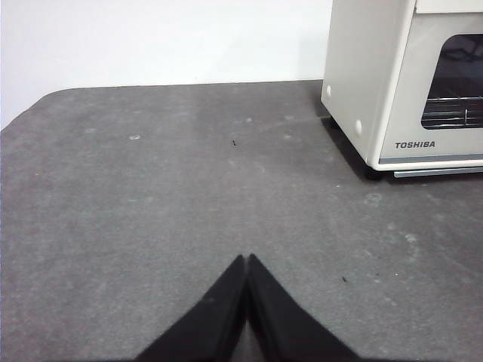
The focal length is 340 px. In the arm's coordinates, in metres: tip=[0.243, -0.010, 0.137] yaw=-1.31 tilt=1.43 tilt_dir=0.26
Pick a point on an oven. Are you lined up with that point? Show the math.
Oven: at (407, 84)
Where the gripper would land, going straight down: below the image
Offset right in the image ~ 0.144 m
Offset up in the image ~ 0.221 m
Image right, in the arm's axes = (cos(yaw), sin(yaw)) = (cos(-1.31), sin(-1.31)) = (0.258, -0.966)
Image up, in the arm's axes = (-sin(yaw), cos(yaw)) = (0.966, 0.258)
Move = offset right * image right + offset up * image up = 0.144 * (0.258, -0.966) + 0.221 * (0.966, 0.258) = (0.251, -0.082) m
Goal = tip + move = (0.243, -0.010) + (0.251, -0.082) = (0.494, -0.092) m
Distance to move = sqrt(0.251**2 + (-0.082)**2) = 0.264 m
Lined up (within 0.02 m)? 0.264 >= 0.02, so no
